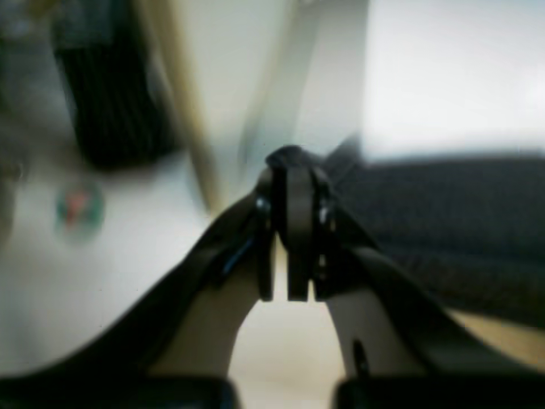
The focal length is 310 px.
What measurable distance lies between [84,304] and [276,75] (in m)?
0.430

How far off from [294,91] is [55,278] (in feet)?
1.405

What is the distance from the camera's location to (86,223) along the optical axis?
1.381 feet

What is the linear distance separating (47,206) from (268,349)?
349 mm

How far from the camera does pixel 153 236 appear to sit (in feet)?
1.349

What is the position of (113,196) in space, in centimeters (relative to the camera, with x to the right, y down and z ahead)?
(-21.9, -1.0, 43.7)

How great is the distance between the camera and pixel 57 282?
38.2cm

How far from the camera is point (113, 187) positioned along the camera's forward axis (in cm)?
44.2

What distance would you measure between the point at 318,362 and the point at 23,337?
1.080 feet

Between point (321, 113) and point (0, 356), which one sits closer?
point (0, 356)

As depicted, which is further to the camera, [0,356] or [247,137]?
[247,137]

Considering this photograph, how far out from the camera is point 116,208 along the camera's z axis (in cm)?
43.1

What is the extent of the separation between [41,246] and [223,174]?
0.249 m

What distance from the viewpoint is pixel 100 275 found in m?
0.386

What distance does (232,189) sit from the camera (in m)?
0.437

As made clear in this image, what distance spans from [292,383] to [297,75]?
1.483 feet

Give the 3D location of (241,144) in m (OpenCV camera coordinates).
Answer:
(-0.046, -0.091, 0.475)

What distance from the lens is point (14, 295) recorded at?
37.5 centimetres

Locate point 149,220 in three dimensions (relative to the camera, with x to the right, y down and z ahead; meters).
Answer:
(-0.164, 0.022, 0.422)

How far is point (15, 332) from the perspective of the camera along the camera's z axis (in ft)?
1.159

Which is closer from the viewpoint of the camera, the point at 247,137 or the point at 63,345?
the point at 63,345
